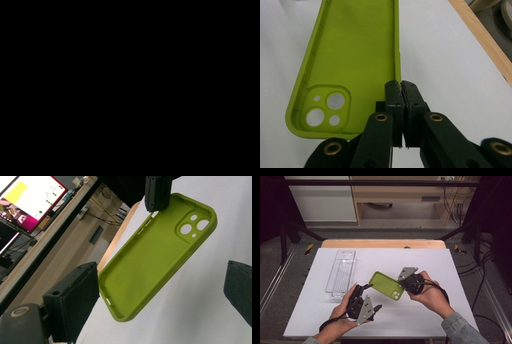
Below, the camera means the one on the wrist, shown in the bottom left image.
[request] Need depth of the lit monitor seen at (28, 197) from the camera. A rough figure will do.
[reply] 58 inches
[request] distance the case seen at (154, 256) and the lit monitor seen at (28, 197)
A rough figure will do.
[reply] 72 inches
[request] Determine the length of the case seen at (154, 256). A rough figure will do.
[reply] 6 inches
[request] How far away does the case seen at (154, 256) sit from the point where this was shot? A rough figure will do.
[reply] 7 inches
